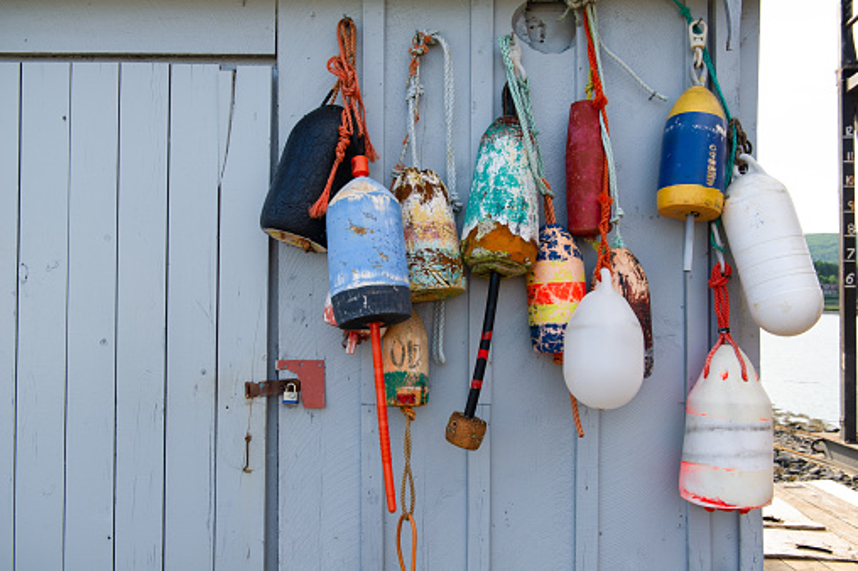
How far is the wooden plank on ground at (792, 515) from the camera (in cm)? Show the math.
Opposite edges: (762, 523), (825, 527)
Actual size: about 33.1 cm
Size in the image = sqrt((825 - 762)^2 + (527 - 523)^2) = 63 px
Focal length: about 570 px
Depth = focal length * actual size / size in the image = 570 * 33.1 / 63 = 299.5 cm
